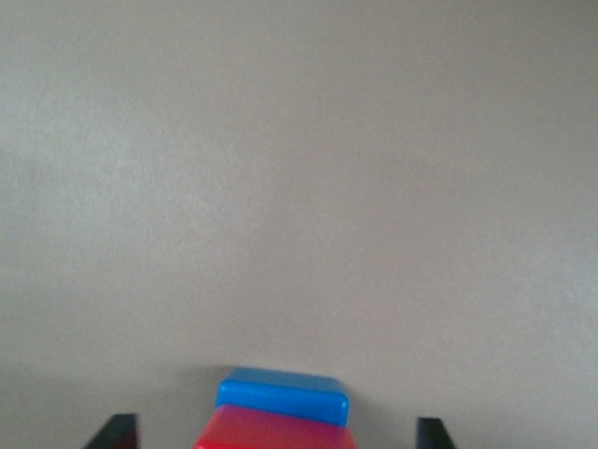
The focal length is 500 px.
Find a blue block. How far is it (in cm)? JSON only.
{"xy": [304, 396], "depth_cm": 18.9}
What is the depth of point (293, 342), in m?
0.234
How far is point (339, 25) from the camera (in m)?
0.250
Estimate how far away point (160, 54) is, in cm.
24.4
